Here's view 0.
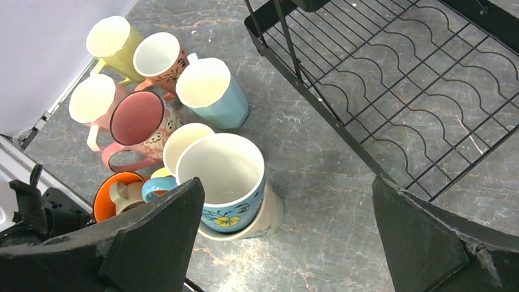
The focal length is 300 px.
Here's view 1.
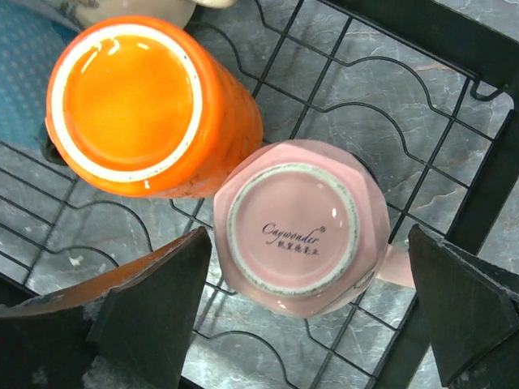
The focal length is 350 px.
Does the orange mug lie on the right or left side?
Left
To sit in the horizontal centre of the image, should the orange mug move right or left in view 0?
Right
